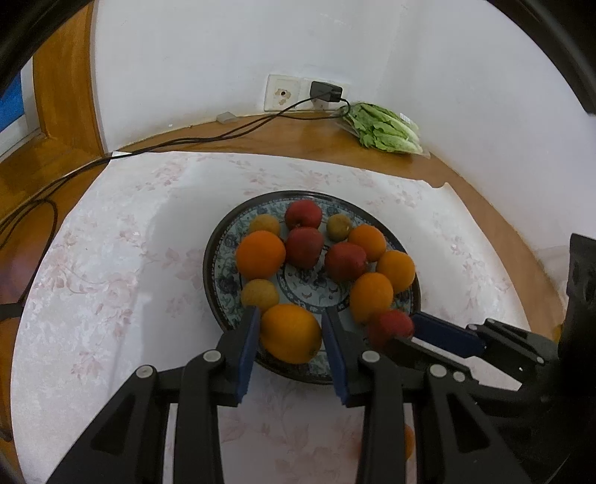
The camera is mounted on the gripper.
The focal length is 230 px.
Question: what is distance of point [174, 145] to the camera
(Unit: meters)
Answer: It's about 0.296 m away.

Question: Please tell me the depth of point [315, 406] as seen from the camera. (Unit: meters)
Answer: Roughly 0.121 m from the viewpoint.

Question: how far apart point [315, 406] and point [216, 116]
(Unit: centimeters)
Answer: 47.1 cm or so.

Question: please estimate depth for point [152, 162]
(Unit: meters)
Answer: 0.256 m or so.

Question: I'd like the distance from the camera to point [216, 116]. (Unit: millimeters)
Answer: That's 372 mm.

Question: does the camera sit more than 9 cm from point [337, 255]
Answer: Yes

